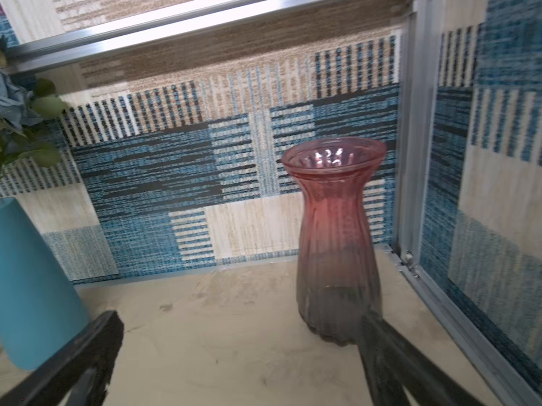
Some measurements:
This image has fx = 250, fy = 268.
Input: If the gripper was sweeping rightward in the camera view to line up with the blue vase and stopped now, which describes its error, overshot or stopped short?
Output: Overshot
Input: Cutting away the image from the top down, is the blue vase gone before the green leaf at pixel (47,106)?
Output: No
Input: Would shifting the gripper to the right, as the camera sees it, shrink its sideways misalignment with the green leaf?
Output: No
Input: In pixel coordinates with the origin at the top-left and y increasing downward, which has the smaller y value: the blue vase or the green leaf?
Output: The green leaf
